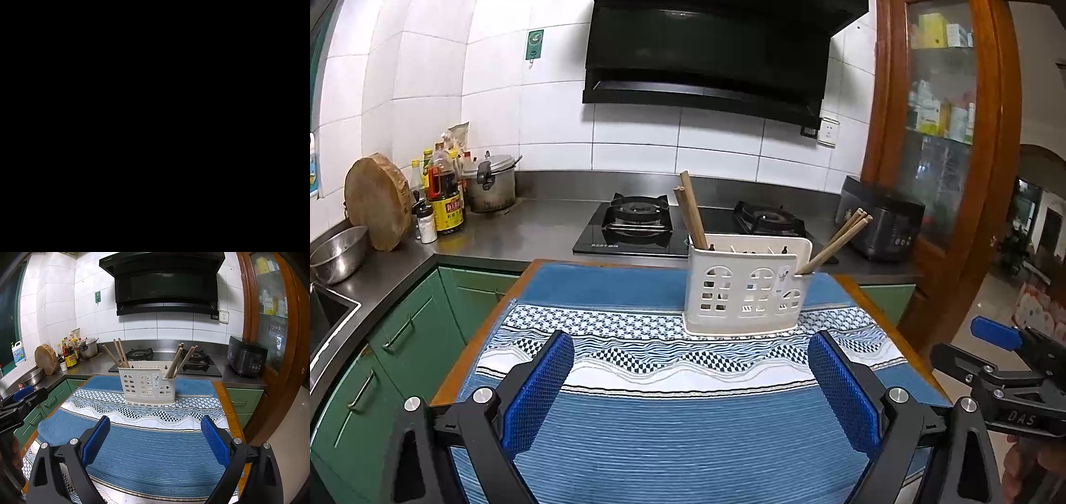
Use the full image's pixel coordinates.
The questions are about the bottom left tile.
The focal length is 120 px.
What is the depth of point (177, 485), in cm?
18.8
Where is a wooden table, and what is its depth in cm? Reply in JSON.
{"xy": [223, 399], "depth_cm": 43.7}
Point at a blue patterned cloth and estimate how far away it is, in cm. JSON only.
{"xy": [155, 442], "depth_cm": 29.5}
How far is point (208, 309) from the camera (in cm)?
78.2
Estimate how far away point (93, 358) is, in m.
1.073
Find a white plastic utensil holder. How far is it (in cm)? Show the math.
Location: (148, 386)
Endpoints: (121, 382), (175, 382)
Size in pixels = 175 - 121 = 54 px
Physical size ≈ 18.5 cm
Depth = focal length × physical size / size in pixels = 120 × 18.5 / 54 = 41.1 cm
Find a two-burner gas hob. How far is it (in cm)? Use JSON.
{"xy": [158, 357], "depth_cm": 97.2}
